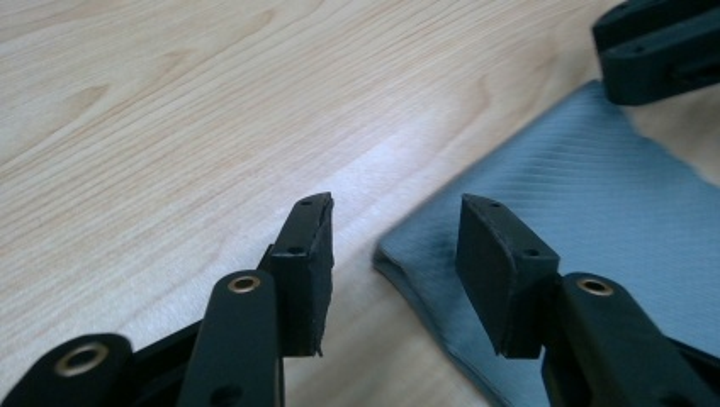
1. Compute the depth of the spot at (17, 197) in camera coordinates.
0.128m
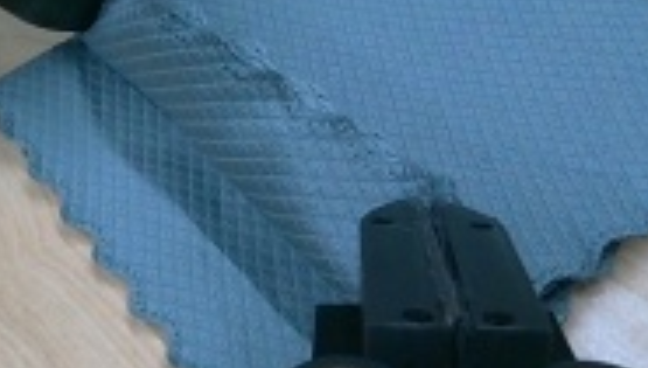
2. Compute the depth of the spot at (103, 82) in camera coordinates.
0.173m
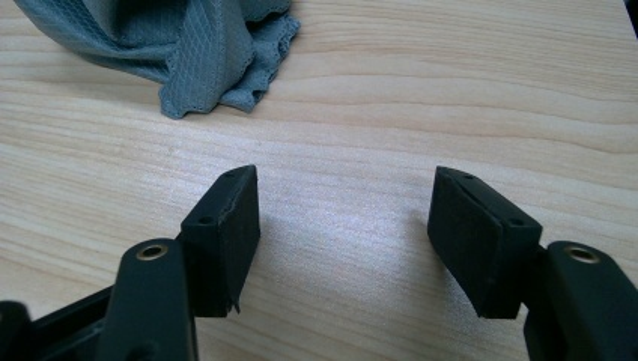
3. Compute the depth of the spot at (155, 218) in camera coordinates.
0.109m
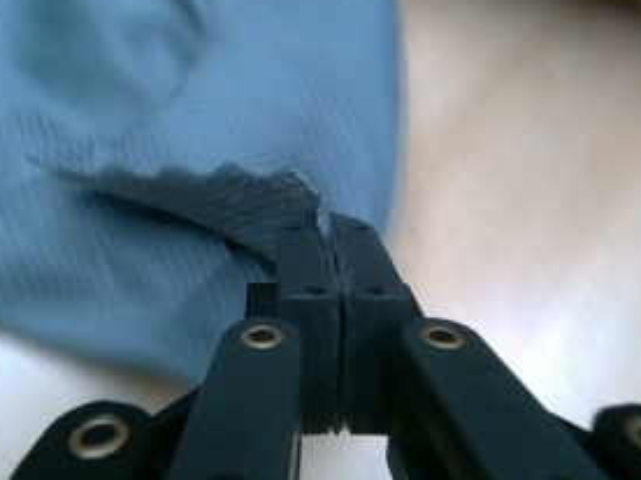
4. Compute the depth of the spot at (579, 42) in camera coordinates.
0.225m
